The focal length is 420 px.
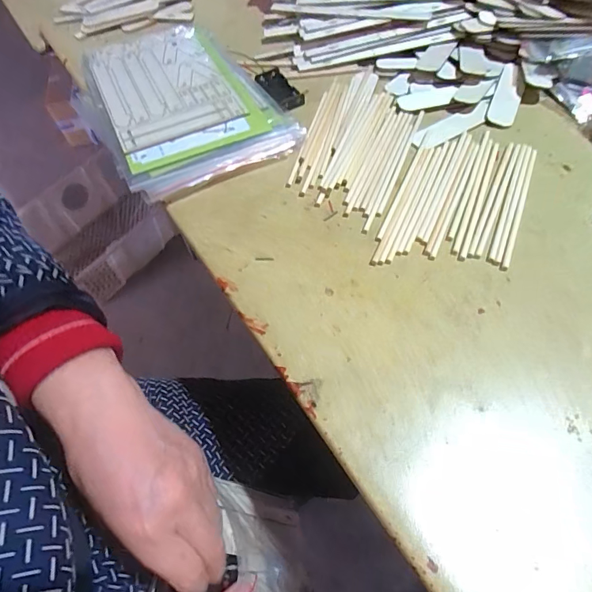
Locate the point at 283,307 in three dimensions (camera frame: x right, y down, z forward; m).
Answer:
(-0.010, 0.009, 0.324)

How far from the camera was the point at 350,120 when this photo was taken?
0.430 m

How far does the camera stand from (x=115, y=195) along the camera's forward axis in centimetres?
134.3

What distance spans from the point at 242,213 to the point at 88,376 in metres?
0.188

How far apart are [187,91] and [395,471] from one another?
0.417 meters

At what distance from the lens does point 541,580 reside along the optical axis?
0.736 feet

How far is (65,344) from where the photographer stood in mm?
288

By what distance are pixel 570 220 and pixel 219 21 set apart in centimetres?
52.8

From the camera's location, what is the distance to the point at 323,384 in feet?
0.950

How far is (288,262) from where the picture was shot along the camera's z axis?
34.8cm

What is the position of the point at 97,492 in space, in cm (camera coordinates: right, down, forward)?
(-12.1, 12.0, 25.5)

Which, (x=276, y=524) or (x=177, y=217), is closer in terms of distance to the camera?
(x=177, y=217)

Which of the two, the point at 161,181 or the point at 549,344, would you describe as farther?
the point at 161,181

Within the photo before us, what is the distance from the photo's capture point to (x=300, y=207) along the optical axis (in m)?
0.383

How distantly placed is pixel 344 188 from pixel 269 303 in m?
0.138

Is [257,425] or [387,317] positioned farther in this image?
[257,425]

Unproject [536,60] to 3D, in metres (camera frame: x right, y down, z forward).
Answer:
(0.258, -0.253, 0.448)

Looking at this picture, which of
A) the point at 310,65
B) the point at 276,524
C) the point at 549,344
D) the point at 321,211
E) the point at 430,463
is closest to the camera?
the point at 430,463

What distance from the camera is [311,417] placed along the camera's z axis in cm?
28.0

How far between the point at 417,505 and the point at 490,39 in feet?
1.655

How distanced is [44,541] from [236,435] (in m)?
0.285

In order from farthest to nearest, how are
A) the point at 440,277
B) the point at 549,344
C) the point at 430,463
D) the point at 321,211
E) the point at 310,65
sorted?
the point at 310,65 > the point at 321,211 > the point at 440,277 > the point at 549,344 > the point at 430,463

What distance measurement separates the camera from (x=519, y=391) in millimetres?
276
